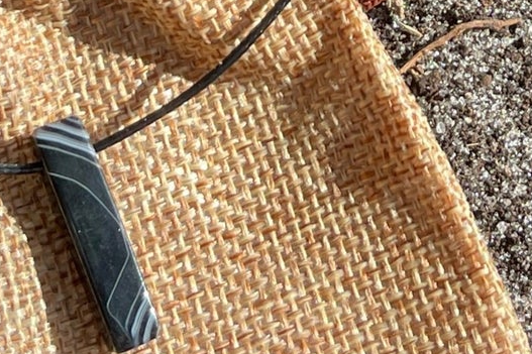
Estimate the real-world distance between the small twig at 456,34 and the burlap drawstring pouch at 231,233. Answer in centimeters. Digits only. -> 5
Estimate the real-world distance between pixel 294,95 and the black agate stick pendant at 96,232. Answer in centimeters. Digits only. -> 3
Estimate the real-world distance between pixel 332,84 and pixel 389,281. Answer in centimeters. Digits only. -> 3
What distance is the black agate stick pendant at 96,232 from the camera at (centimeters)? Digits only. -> 22
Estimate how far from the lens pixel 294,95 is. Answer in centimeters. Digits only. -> 23
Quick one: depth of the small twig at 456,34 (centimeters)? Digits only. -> 25
